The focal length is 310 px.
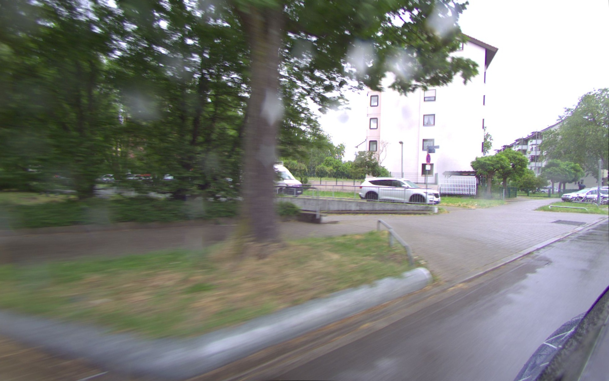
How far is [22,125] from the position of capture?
748 cm

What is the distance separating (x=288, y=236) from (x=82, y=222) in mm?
4862

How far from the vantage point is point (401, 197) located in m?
18.6

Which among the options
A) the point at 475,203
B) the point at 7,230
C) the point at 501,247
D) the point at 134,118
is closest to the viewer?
the point at 7,230

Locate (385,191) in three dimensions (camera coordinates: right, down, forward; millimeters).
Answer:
(5195, 256, 19237)

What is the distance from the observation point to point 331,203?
64.1ft

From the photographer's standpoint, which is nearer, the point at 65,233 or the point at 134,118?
the point at 65,233

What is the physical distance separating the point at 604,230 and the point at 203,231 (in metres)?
13.5

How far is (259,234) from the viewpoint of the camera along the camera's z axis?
27.0 ft

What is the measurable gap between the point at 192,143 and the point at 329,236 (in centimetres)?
589

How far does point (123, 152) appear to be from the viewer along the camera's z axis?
8150 millimetres

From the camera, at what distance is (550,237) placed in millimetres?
9371

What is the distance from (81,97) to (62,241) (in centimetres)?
416

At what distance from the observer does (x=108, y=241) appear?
6.49m

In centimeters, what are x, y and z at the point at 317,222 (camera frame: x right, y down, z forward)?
(59, 119, 1094)

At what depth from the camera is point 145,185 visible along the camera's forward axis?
351 inches

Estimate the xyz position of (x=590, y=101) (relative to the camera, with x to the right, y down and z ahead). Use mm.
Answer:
(54765, -15576, 59394)

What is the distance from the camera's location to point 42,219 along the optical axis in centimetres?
688

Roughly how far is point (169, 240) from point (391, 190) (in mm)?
14746

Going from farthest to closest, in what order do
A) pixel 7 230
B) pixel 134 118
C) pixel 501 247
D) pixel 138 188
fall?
1. pixel 134 118
2. pixel 138 188
3. pixel 501 247
4. pixel 7 230

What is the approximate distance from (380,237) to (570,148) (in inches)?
3136

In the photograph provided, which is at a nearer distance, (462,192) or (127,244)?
(127,244)

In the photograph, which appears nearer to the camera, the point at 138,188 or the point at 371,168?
the point at 138,188
